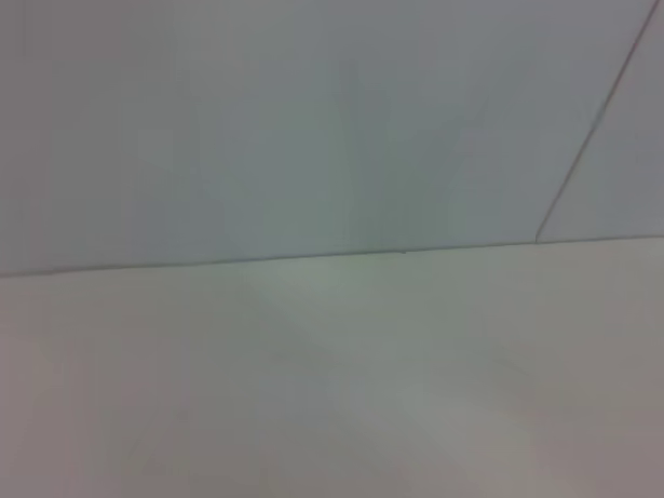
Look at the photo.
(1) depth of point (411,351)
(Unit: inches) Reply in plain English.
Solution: The estimated depth of point (411,351) from the camera is 13.4 in.
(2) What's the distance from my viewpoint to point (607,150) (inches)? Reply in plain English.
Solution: Point (607,150) is at a depth of 18.6 in.
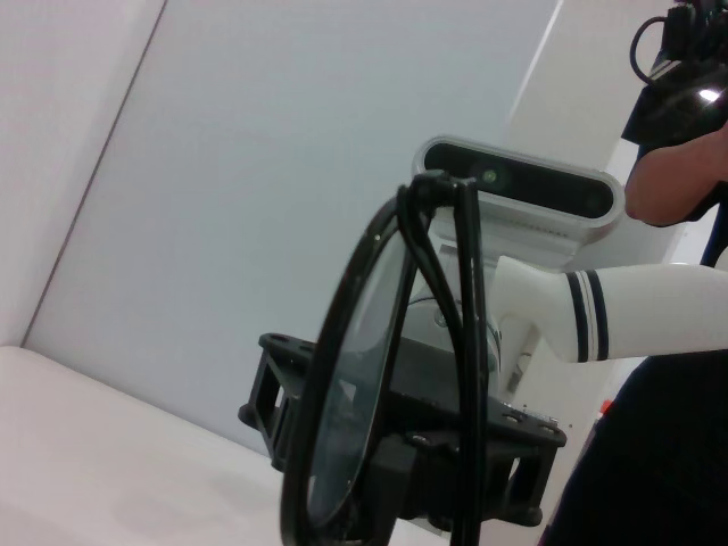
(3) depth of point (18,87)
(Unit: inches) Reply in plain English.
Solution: The estimated depth of point (18,87) from the camera is 22.2 in.
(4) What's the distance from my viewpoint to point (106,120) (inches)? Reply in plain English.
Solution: Point (106,120) is at a depth of 28.2 in.
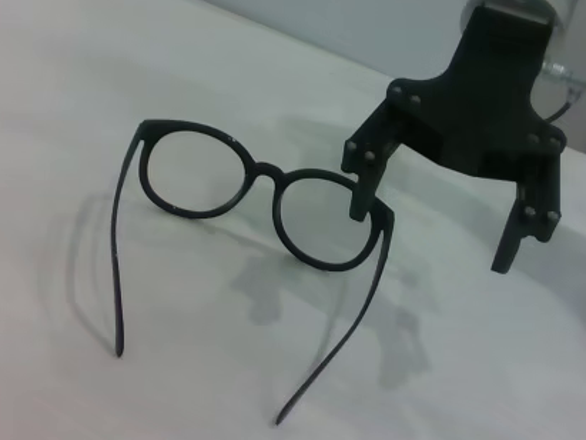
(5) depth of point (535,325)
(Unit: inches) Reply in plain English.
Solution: The estimated depth of point (535,325) from the camera is 19.9 in.
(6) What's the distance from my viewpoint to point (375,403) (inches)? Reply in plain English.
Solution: Point (375,403) is at a depth of 15.4 in.
